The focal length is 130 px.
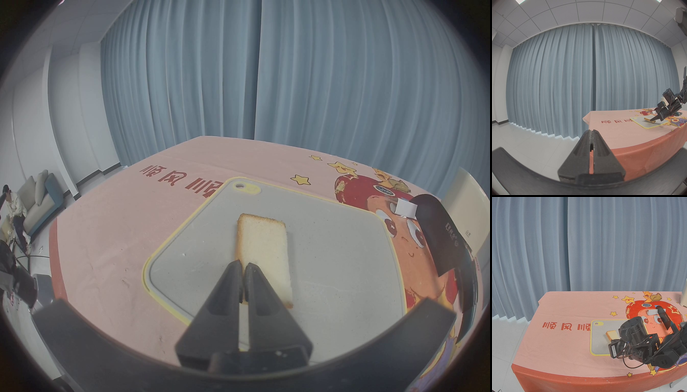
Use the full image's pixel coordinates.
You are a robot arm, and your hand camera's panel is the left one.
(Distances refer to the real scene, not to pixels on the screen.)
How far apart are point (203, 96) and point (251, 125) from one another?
470mm

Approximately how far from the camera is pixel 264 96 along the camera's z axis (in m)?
0.711

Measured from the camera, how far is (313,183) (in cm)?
22.3

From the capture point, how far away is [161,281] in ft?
0.297

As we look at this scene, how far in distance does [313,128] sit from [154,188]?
2.946 ft

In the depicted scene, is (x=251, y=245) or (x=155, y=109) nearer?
(x=251, y=245)

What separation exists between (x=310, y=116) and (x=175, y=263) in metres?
0.956

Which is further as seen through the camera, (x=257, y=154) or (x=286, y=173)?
(x=257, y=154)

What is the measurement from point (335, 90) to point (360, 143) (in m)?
0.356

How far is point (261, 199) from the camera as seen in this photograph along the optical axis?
18.1 centimetres

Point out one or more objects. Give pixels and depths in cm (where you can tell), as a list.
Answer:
- toaster (461, 201)
- cutting board (337, 245): 11.9 cm
- bread (262, 250): 9.6 cm

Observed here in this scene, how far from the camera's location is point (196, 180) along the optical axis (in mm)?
227

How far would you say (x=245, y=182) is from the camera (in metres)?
0.216

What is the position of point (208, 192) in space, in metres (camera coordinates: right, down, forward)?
(-0.055, -0.005, 0.198)

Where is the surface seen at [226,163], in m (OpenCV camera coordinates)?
(-0.039, -0.072, 0.284)

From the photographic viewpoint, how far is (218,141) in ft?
1.420

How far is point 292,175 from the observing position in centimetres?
24.5

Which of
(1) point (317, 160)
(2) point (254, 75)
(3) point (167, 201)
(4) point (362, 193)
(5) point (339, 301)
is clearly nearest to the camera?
(5) point (339, 301)
